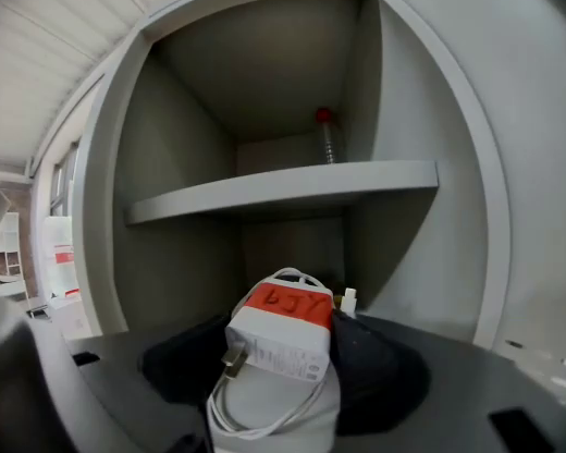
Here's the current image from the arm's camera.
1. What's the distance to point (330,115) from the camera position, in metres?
0.328 m.
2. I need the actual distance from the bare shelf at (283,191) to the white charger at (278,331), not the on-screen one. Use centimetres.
Roughly 8.4 cm in a straight line.
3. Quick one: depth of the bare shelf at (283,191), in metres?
The depth is 0.110 m.
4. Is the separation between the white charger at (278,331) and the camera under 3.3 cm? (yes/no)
no
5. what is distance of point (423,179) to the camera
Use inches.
I'd estimate 3.8 in.
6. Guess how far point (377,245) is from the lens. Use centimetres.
About 22.3 cm.
